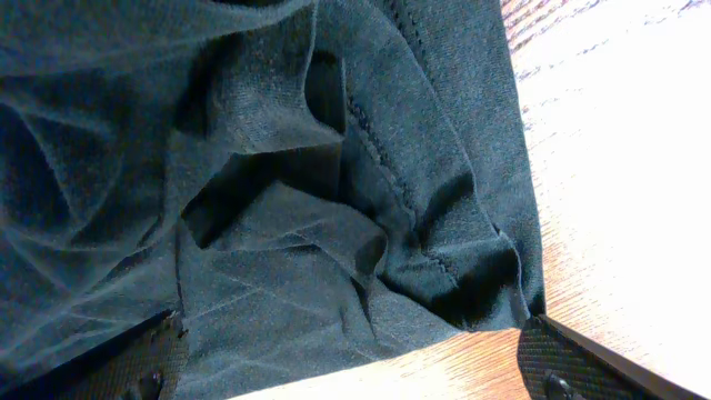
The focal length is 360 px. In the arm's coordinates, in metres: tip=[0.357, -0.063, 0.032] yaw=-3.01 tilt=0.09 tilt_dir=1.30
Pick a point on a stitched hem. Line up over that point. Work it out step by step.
Stitched hem: at (389, 189)
Spot straight below the gripper: (355, 261)
Offset right in the image ≈ 0.010 m
Offset up in the image ≈ 0.026 m
Image right, in the arm's axes = (cos(yaw), sin(yaw)) = (cos(-3.01), sin(-3.01)) = (-0.991, -0.131)
Image up, in the arm's axes = (-sin(yaw), cos(yaw)) = (0.131, -0.991)
Move = offset right × image right + offset up × image up = 0.010 × (-0.991, -0.131) + 0.026 × (0.131, -0.991) = (-0.007, -0.027) m
New position = tip + move = (0.357, -0.063) + (-0.007, -0.027) = (0.350, -0.090) m
Length of the move = √((-0.007)² + (-0.027)²) = 0.028 m
Lined up before the move (within 0.02 m)? 0.028 ≥ 0.02, so no
